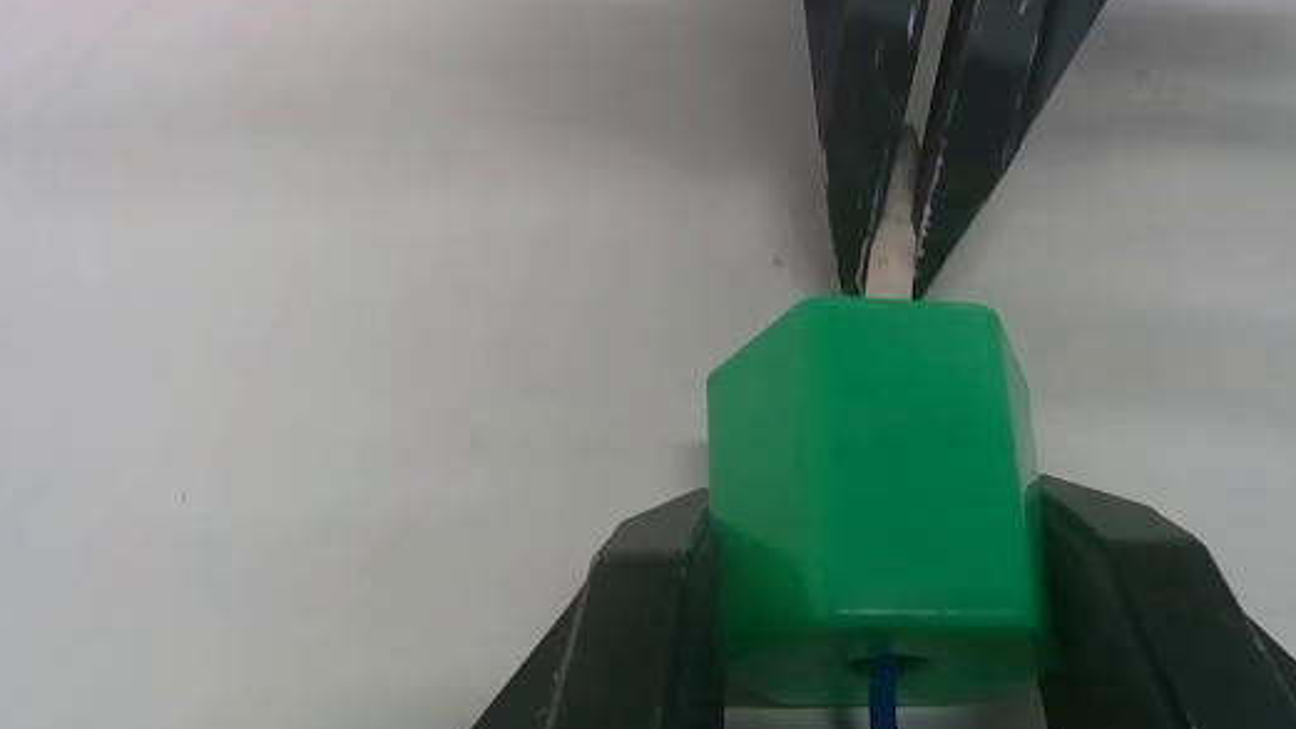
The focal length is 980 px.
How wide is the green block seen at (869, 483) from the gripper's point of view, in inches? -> Something like 1.1 inches.
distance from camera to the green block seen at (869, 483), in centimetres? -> I'd estimate 7.9 centimetres.
